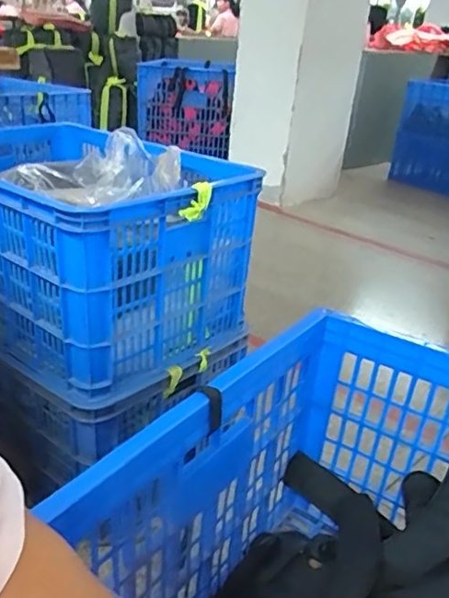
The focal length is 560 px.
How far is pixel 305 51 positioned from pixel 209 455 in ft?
7.183

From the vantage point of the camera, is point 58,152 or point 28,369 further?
point 58,152

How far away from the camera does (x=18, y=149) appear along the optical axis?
3.893 ft

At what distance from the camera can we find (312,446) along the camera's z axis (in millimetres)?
979

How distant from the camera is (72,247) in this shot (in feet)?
2.431

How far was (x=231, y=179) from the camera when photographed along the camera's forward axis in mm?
930

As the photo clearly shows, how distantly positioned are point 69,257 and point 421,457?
0.618m

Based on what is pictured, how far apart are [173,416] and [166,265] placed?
281 millimetres

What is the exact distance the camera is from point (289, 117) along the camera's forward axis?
2.603 meters

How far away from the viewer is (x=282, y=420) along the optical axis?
0.891m

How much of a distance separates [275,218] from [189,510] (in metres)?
1.978

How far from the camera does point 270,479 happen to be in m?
0.927

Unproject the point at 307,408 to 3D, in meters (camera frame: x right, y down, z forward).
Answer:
(0.141, 0.188, 0.955)

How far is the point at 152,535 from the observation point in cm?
64.8

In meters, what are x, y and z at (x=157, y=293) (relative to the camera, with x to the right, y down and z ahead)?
(-0.104, -0.009, 0.864)

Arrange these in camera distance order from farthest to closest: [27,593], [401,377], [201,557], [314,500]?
[314,500] → [401,377] → [201,557] → [27,593]

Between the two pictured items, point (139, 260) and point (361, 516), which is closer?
point (139, 260)

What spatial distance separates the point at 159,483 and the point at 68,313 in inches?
11.20

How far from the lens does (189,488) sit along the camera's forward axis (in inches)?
27.56

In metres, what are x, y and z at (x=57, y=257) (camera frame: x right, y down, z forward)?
(-0.233, -0.058, 0.767)

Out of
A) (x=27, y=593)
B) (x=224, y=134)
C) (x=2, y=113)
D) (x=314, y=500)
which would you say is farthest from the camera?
(x=224, y=134)

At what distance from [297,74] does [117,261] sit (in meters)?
2.024
